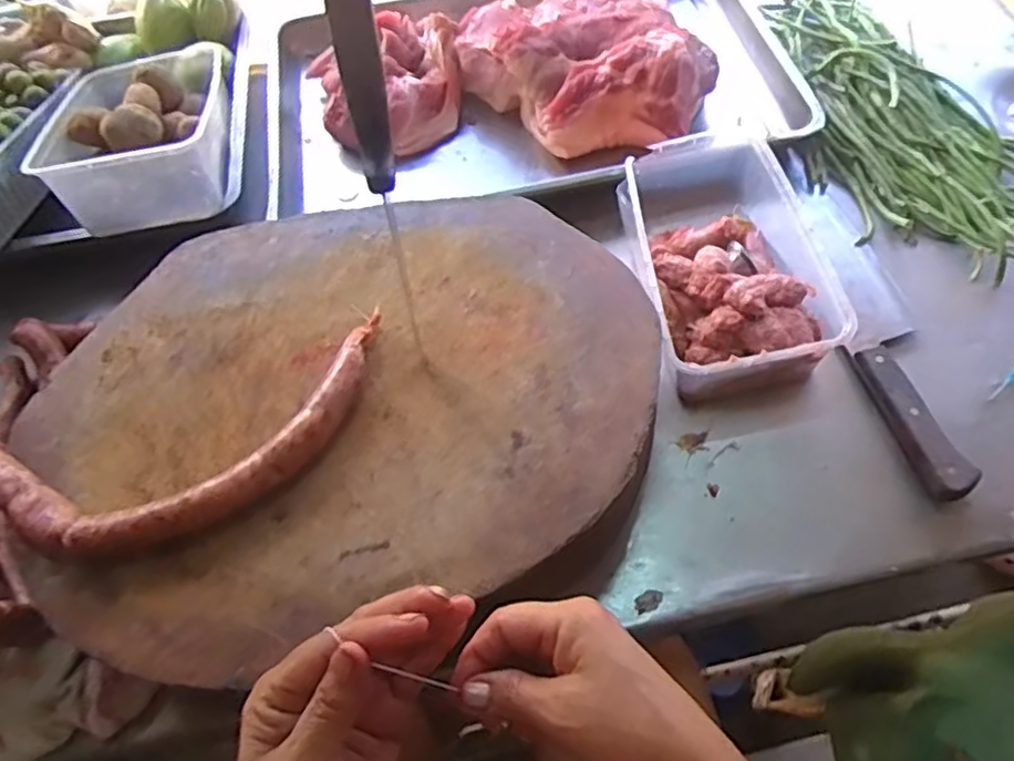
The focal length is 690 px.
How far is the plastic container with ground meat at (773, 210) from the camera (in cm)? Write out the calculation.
Edge pixels: (697, 141), (777, 384)
Actual size ≈ 23.4 cm
Apparent size = √((777 - 697)² + (384 - 141)²) = 256 px
Depth = focal length · actual size / apparent size = 690 · 23.4 / 256 = 63.1 cm
